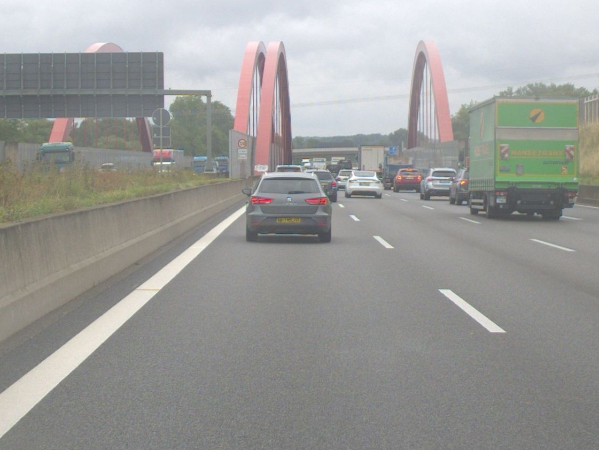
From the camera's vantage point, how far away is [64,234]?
1958cm

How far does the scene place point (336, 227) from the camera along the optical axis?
113 feet

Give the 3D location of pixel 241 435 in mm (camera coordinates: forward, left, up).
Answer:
(10330, 325, -1174)

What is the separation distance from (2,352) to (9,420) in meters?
3.73

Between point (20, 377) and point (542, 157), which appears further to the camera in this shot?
point (542, 157)

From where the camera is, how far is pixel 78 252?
20408mm

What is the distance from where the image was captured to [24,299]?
16290 mm

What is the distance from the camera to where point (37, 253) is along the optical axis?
57.0 feet

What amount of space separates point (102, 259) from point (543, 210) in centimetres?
3605

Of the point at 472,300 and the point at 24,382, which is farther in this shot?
the point at 472,300

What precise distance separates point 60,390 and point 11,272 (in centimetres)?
365

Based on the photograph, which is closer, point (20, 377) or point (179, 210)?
point (20, 377)

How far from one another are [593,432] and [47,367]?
459 centimetres

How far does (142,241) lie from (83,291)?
8.04 metres

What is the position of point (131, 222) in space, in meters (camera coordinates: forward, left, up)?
(26.72, 2.46, 0.04)

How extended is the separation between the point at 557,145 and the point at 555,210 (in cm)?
320

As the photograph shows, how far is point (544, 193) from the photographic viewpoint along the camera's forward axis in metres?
54.7

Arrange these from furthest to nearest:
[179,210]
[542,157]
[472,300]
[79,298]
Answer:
1. [542,157]
2. [179,210]
3. [472,300]
4. [79,298]

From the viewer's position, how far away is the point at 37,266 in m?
17.3

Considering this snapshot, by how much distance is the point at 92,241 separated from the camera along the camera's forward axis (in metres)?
21.8

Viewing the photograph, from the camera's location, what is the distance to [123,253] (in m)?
25.1

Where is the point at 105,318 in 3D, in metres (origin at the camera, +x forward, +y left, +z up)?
(18.21, 1.93, -0.92)

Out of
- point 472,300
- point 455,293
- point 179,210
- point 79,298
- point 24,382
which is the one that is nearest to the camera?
point 24,382
